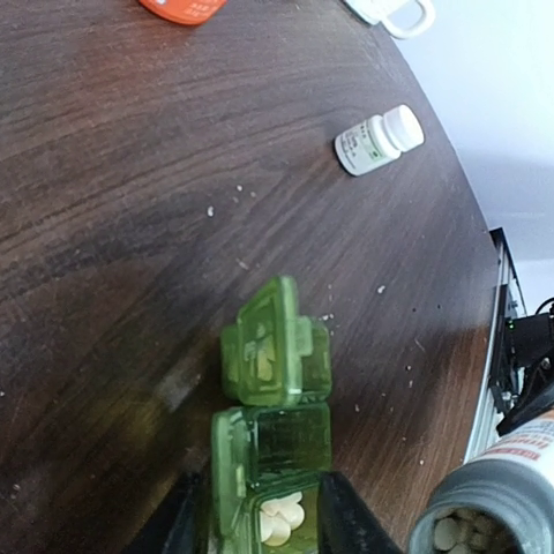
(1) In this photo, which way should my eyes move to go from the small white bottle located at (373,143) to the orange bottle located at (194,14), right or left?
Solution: left
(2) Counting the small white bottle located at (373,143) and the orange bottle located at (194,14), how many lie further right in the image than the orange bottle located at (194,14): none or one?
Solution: one
